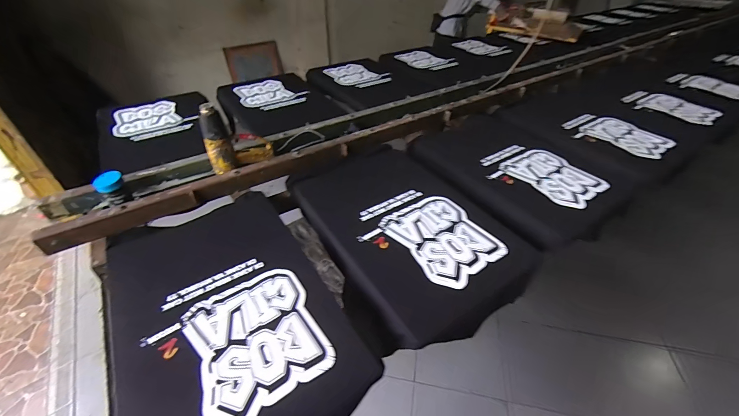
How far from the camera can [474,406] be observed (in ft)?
4.497

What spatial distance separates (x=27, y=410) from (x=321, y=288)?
1.471 m

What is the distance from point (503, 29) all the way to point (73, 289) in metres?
2.927

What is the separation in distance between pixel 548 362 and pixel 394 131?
5.118 feet

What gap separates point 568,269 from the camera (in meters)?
1.958

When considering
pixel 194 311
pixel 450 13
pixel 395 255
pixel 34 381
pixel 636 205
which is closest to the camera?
pixel 194 311

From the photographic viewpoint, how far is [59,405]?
4.025 feet

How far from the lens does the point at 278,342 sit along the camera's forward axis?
600 mm

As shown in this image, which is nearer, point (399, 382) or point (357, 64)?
point (399, 382)

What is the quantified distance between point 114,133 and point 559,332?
229.5 cm

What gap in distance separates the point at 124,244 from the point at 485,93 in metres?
1.395

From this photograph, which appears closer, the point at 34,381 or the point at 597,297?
the point at 34,381

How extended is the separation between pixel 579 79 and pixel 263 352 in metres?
1.933

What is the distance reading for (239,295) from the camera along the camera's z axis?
2.208ft

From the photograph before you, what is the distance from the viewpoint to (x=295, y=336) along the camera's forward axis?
608 millimetres

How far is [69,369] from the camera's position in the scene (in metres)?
1.301

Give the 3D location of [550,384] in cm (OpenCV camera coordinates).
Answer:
(98.2, 95.9, 172.6)

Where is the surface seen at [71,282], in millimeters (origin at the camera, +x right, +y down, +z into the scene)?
(-1439, 358, 1535)

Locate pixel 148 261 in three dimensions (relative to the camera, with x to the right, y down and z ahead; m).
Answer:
(-0.611, 0.147, 0.880)

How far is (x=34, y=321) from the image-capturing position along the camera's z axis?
58.27 inches

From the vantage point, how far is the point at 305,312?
0.646 metres

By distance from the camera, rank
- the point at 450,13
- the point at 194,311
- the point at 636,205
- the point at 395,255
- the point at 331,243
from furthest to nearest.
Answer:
1. the point at 450,13
2. the point at 636,205
3. the point at 331,243
4. the point at 395,255
5. the point at 194,311

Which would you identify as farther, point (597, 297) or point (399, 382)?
point (597, 297)
